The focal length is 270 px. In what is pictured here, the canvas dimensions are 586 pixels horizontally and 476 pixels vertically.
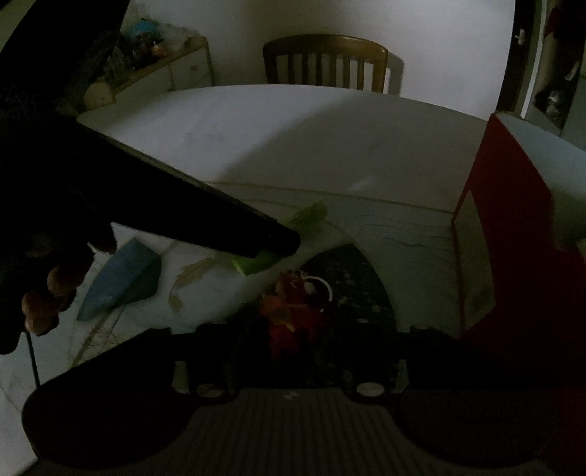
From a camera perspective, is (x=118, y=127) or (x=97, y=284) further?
(x=118, y=127)

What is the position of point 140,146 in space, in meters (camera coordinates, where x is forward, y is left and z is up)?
(0.333, 0.217, 0.141)

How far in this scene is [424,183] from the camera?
240 millimetres

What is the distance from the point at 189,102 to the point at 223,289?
0.400 metres

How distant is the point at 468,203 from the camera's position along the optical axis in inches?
6.60

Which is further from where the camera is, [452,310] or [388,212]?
[388,212]

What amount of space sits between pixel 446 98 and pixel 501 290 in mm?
1127

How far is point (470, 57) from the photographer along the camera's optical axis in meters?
0.704

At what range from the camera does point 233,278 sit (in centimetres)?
18.3

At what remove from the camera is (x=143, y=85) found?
0.642 meters

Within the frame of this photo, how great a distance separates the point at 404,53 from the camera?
795 millimetres

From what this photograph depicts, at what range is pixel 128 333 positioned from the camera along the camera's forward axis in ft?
0.519

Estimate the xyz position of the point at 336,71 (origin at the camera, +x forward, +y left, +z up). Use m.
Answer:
(0.865, -0.167, 0.644)

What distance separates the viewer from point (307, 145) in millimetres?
289

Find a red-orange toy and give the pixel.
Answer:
(289, 311)

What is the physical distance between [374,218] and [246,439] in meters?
0.197

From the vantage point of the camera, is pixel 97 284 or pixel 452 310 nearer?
pixel 452 310

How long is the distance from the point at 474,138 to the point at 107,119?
2.283ft
